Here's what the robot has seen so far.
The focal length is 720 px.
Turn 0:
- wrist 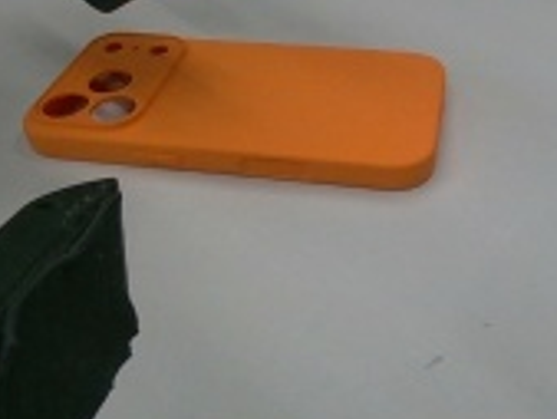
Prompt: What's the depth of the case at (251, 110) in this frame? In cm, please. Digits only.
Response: 26.2

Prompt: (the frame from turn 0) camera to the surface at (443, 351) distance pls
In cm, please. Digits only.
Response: 18.9

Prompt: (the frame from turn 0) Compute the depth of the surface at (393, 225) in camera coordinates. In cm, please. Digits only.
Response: 22.6

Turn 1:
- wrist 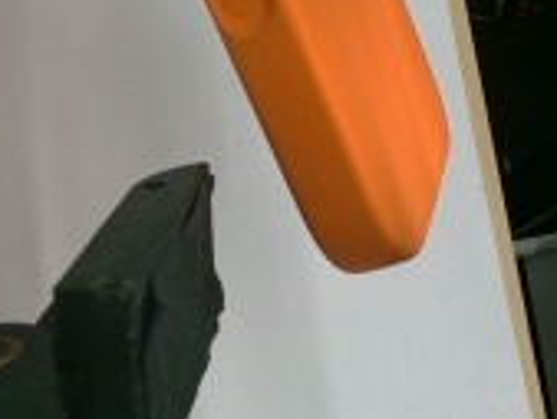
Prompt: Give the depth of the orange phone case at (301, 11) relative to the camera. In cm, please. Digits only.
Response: 8.8

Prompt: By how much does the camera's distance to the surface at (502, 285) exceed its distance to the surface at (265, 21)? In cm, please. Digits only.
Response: 33.8

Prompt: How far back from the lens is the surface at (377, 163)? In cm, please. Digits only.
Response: 9.7

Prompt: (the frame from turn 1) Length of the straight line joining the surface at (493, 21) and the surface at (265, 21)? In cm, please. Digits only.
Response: 206.3

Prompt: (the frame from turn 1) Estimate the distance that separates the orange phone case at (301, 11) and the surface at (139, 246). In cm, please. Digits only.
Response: 3.5

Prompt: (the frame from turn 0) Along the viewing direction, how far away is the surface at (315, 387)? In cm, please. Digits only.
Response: 18.4

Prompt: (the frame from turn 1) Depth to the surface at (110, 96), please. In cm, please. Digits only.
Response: 20.7

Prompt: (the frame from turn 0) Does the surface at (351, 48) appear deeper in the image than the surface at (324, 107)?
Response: Yes

